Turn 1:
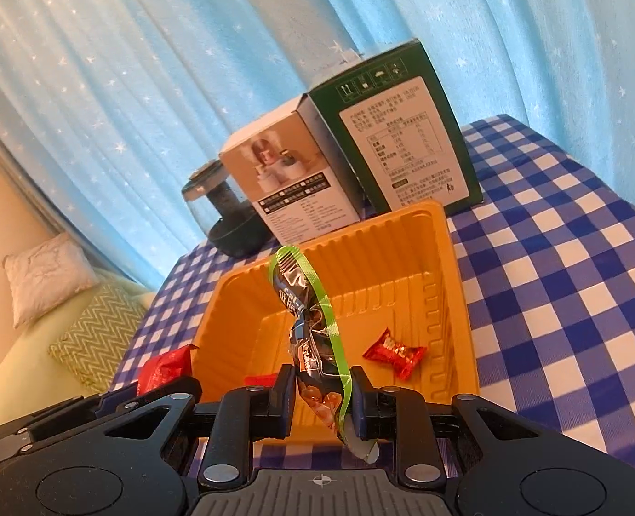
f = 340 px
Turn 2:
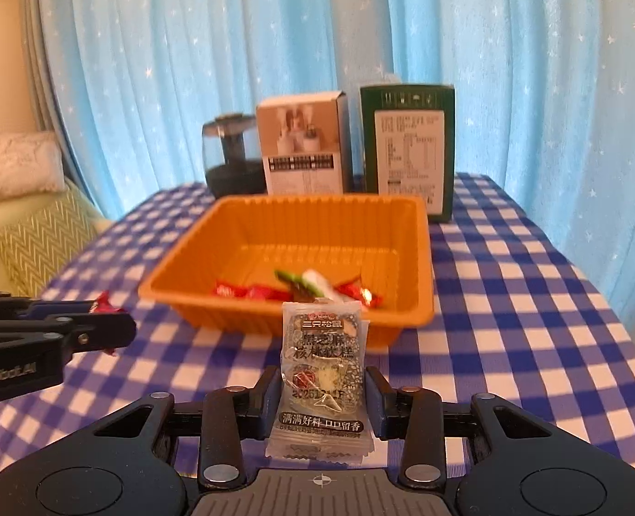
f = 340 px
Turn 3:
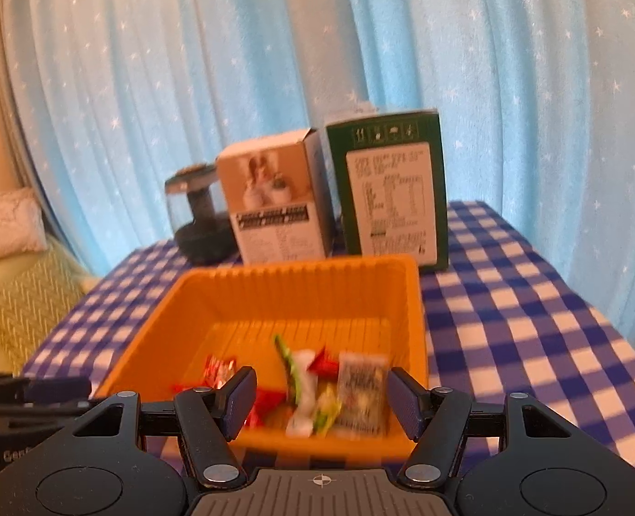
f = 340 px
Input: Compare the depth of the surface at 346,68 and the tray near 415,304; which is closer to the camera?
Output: The tray near 415,304
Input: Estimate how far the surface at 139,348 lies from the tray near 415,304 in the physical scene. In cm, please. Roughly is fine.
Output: 26 centimeters
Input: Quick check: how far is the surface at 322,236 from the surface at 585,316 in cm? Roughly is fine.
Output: 37 centimeters
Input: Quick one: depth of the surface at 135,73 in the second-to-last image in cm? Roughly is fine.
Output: 88 centimeters
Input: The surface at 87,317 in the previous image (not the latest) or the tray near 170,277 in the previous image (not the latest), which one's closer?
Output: The surface at 87,317 in the previous image (not the latest)
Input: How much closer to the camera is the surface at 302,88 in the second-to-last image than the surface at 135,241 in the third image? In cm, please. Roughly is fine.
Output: 28 centimeters
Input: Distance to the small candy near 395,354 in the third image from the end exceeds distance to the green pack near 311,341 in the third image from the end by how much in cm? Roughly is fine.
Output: 13 centimeters
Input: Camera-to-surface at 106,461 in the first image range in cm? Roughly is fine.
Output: 5 centimeters
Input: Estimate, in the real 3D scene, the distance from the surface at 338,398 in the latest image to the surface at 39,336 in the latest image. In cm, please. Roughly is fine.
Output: 118 centimeters
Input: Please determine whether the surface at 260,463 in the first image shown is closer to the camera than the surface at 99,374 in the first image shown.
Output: Yes
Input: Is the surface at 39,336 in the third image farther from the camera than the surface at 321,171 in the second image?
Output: Yes
